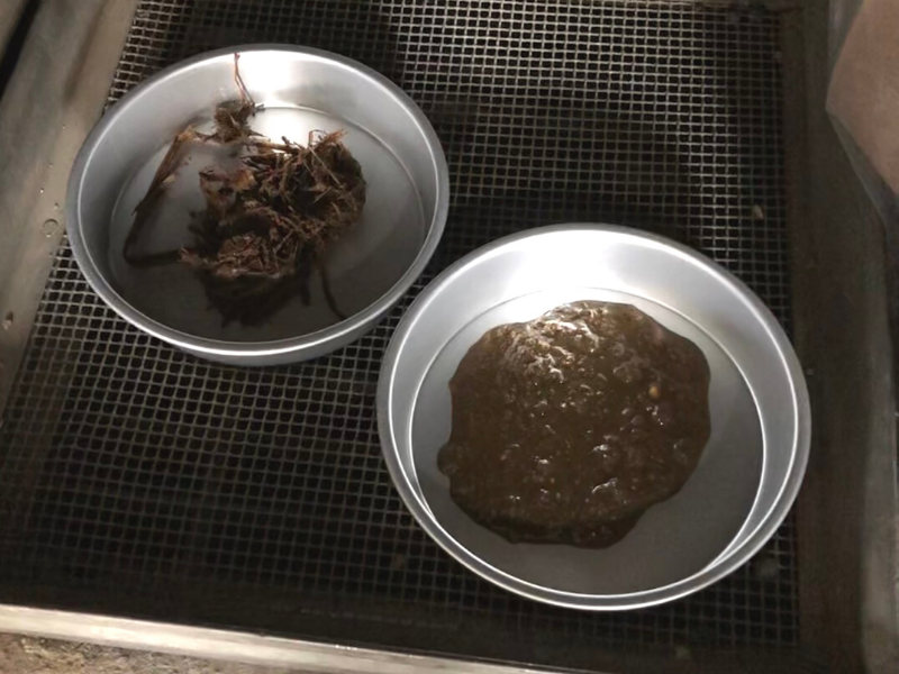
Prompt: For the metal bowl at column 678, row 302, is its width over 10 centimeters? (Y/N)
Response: Y

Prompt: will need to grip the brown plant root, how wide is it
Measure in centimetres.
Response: Edge to edge, the brown plant root spans 11.5 centimeters.

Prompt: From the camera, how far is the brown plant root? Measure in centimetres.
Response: From the lens, the brown plant root is about 76.8 centimeters away.

